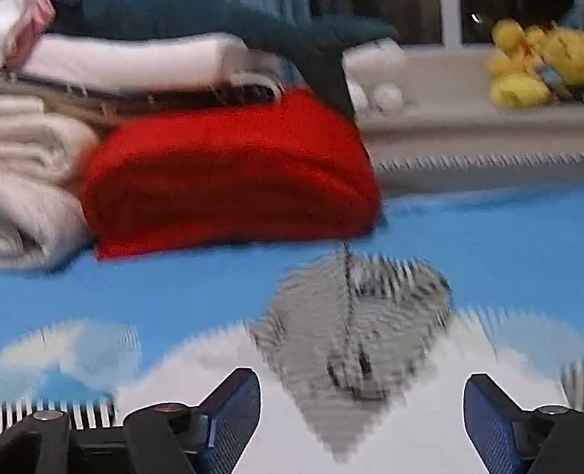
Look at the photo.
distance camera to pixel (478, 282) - 81.5 centimeters.
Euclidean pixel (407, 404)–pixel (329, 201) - 50.1 centimeters.
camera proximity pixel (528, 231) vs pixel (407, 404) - Pixel (407, 404).
